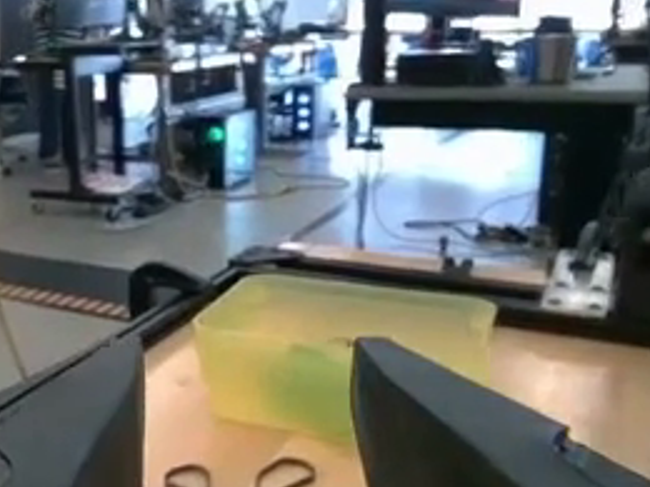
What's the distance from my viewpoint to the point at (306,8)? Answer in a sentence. Measured from the camera, the point at (306,8) is 514 cm away.
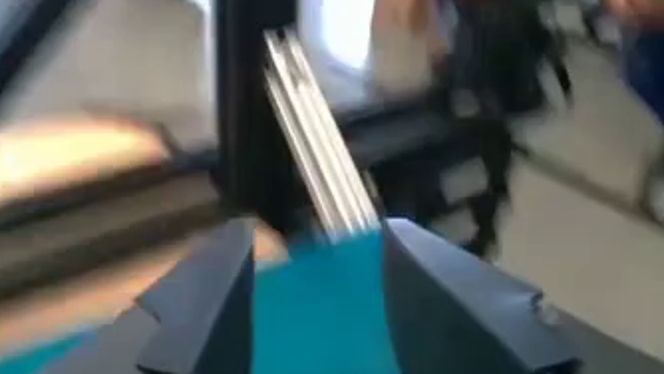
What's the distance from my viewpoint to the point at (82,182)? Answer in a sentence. Measured from the camera, the point at (82,182) is 35 cm away.
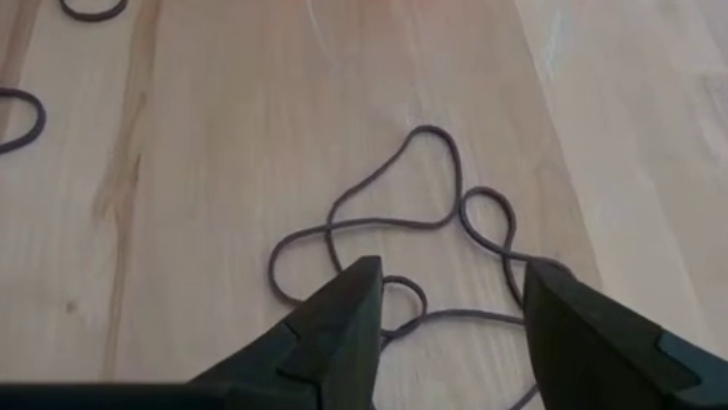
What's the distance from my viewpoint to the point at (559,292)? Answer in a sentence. Measured from the camera, the point at (559,292) is 9 cm away.
